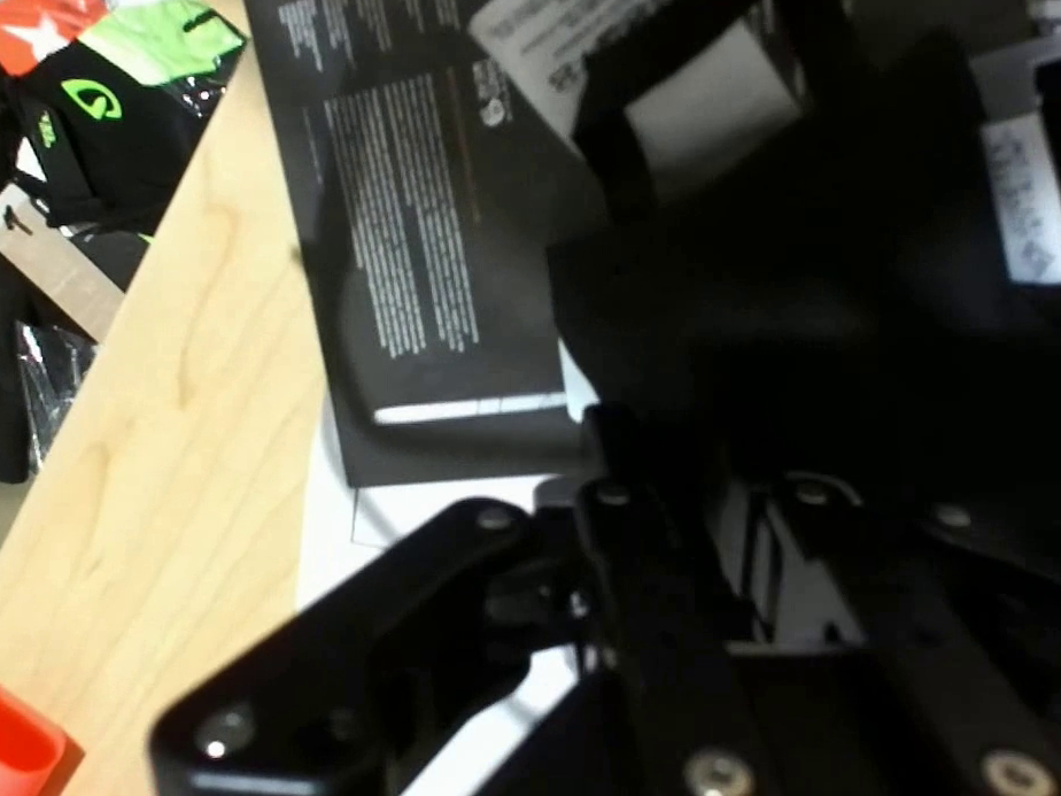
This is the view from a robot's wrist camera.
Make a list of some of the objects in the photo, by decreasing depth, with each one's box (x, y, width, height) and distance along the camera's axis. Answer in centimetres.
1. clear plastic bag: [17, 323, 81, 149]; 45.9 cm
2. black strap with buckle: [13, 92, 97, 135]; 41.8 cm
3. white paper sheet: [296, 405, 279, 391]; 22.6 cm

